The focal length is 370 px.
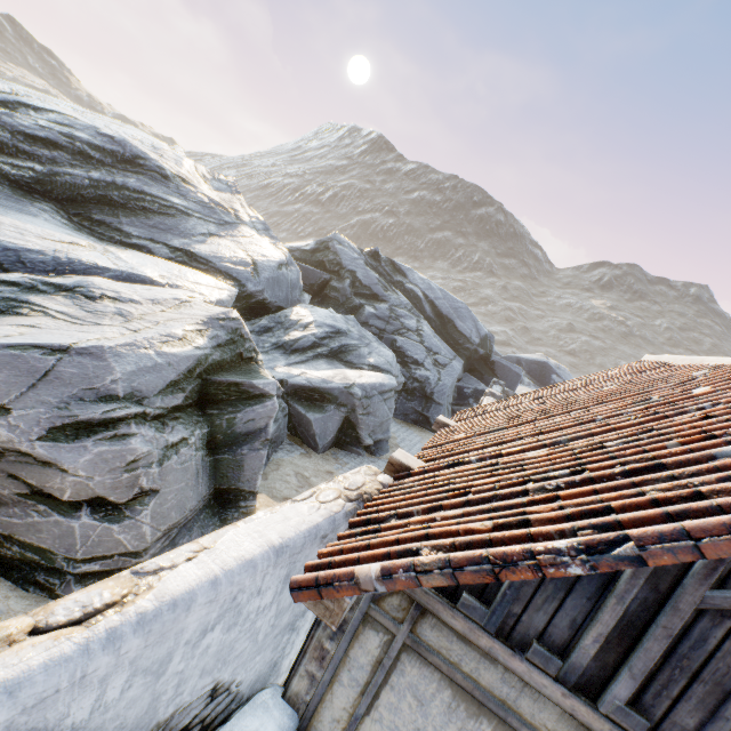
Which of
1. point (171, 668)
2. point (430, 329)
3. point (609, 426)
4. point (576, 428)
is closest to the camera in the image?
point (171, 668)

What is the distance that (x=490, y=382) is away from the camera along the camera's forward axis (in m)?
22.4

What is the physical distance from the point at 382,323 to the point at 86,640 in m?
17.4

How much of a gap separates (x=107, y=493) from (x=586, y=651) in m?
4.82

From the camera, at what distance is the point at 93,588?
6.40ft

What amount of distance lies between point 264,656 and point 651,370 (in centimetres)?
715

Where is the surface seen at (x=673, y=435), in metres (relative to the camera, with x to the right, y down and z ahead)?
(2.39, 0.54, 2.83)

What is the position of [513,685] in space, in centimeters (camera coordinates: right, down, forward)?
(112, 244, 278)

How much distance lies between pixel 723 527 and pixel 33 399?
19.1 ft

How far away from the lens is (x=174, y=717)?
2562mm

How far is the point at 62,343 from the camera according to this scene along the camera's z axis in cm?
442

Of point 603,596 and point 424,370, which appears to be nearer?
point 603,596

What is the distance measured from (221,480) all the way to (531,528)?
5798 mm

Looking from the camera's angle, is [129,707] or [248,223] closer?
[129,707]

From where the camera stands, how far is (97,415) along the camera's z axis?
4266 millimetres

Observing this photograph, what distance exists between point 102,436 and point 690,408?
613 centimetres

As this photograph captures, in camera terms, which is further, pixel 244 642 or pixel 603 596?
pixel 244 642

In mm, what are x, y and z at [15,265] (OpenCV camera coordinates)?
(-6776, -1934, 7074)

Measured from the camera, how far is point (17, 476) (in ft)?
13.5

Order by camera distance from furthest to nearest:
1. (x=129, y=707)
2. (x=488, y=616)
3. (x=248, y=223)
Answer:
(x=248, y=223) → (x=488, y=616) → (x=129, y=707)

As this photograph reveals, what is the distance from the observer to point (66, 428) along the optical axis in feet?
13.5

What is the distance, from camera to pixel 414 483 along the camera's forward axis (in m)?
3.85

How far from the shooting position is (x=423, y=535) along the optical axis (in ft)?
8.23
